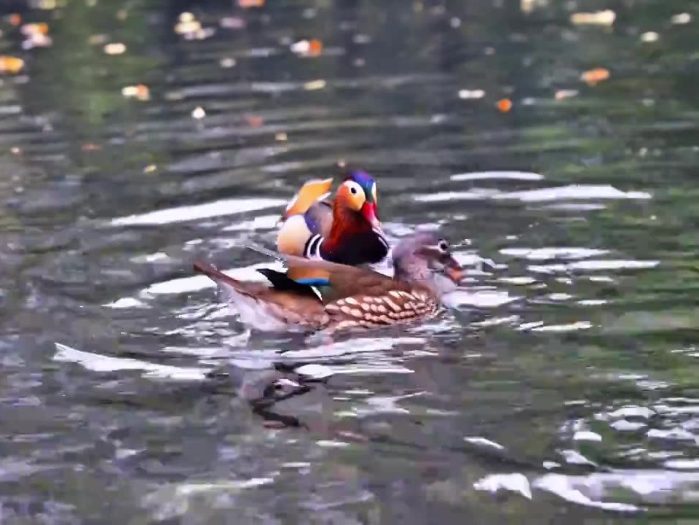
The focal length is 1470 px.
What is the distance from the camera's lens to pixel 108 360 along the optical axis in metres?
7.12

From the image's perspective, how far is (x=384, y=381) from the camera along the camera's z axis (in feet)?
22.0

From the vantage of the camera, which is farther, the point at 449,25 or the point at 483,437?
the point at 449,25

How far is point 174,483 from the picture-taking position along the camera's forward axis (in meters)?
5.61

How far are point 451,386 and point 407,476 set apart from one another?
108cm

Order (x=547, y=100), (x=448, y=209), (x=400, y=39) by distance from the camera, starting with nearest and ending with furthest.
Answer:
(x=448, y=209) < (x=547, y=100) < (x=400, y=39)

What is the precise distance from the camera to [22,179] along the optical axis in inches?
456

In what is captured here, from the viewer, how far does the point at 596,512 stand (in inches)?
202

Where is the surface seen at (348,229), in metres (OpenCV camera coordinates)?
(-0.01, -0.20, 8.72)

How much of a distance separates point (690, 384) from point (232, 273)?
3.21 meters

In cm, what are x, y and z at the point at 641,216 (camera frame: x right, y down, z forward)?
(188, -29, 942)

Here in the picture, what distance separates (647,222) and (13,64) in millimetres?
11430

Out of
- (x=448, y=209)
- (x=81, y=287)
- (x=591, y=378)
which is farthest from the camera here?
(x=448, y=209)

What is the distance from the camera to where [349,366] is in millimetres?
7017

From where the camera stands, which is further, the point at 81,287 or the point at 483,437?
the point at 81,287

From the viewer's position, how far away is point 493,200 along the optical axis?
10.1 m

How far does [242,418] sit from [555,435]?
1346mm

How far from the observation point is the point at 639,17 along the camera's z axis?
20.5 meters

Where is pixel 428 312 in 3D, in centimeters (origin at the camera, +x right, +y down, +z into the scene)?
(43, 27, 793)

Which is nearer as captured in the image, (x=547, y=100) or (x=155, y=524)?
(x=155, y=524)

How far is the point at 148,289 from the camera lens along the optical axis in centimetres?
836

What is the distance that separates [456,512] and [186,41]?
1661 cm

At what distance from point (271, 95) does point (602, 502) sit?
1082 centimetres
